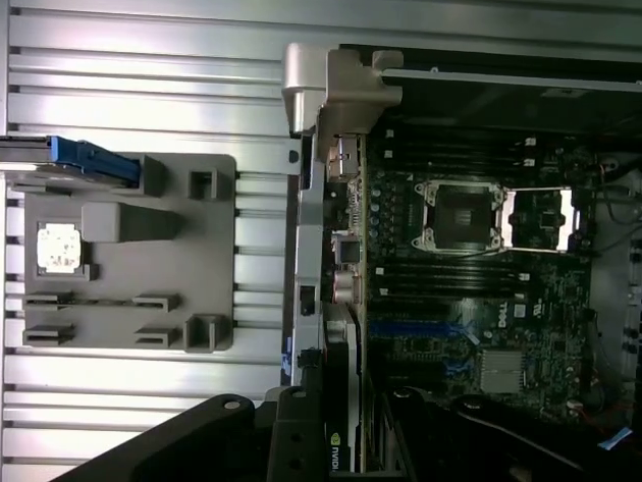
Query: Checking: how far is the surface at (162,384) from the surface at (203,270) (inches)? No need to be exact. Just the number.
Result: 5
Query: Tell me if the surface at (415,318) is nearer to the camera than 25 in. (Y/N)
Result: Y.
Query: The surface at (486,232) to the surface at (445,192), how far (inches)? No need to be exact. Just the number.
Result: 2
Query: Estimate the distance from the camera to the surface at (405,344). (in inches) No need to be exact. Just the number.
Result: 16
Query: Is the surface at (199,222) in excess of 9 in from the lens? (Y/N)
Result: Y.
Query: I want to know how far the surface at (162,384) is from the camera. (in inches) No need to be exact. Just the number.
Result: 17
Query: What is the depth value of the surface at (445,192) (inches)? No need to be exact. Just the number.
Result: 16
